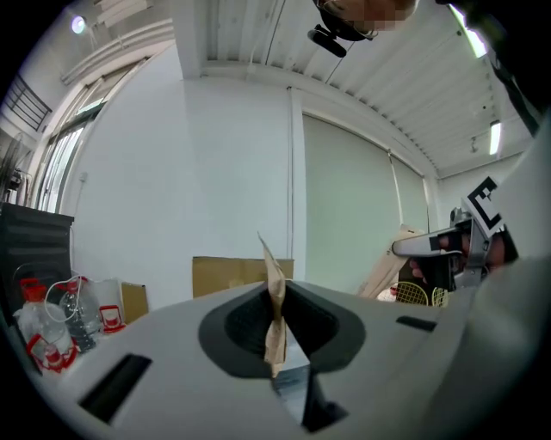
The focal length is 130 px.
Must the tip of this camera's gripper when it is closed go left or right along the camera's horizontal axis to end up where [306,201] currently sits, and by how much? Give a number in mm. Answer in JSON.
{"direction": "right", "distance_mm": 246}

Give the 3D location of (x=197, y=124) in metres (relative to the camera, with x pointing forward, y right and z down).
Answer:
(0.755, -0.596, -0.728)

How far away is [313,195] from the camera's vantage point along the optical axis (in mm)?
1089

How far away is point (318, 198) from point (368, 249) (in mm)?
769

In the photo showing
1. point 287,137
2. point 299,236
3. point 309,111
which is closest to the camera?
point 299,236

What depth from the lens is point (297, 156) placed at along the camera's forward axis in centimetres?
91.5

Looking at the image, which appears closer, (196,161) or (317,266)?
(196,161)

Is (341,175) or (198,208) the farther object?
(341,175)

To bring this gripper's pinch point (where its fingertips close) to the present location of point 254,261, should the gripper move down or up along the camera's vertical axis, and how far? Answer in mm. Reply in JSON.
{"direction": "down", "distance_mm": 188}

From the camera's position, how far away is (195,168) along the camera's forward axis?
28.68 inches

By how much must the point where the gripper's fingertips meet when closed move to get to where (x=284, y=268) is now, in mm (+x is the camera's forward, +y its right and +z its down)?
(647, 40, 241)

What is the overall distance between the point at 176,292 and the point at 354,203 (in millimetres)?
1633

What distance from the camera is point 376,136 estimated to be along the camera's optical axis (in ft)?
4.733

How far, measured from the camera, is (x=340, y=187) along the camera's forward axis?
1.185 metres

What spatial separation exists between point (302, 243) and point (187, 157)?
0.965 meters

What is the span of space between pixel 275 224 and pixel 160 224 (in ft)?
2.365

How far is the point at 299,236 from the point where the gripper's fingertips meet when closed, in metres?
0.734

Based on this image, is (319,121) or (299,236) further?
(319,121)

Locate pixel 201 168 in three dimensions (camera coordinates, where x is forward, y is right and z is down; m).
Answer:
(0.739, -0.483, -0.333)

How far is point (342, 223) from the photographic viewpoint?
3.690 ft

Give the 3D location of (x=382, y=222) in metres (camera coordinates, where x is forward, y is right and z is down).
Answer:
(1.291, 1.262, 0.024)

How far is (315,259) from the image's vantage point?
3.300 feet

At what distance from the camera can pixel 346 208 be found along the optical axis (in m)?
1.165

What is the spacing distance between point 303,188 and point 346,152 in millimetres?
943

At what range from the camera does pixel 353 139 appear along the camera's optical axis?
1.395 m

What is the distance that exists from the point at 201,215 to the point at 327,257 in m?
1.005

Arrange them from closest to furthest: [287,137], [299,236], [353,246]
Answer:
[299,236] < [287,137] < [353,246]
